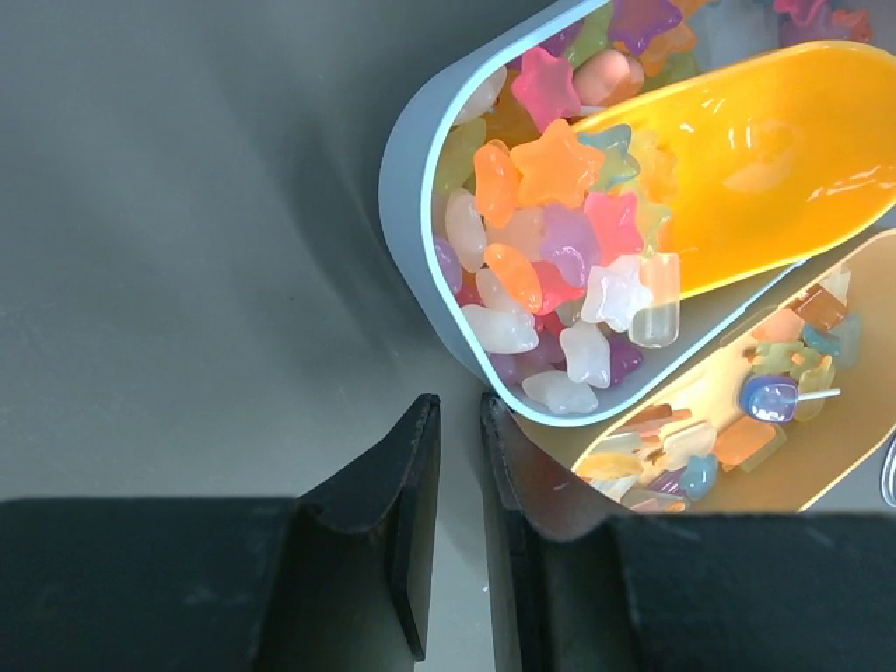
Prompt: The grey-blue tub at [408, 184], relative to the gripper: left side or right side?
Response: It's left for the grey-blue tub at [408, 184].

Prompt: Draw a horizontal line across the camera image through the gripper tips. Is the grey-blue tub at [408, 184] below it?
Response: No.

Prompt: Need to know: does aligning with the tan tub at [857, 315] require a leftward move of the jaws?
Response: no

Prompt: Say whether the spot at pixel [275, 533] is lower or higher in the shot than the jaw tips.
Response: In the shot, the spot at pixel [275, 533] appears lower than the jaw tips.

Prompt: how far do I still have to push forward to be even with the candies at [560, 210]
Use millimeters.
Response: About 32 millimeters, forward only.

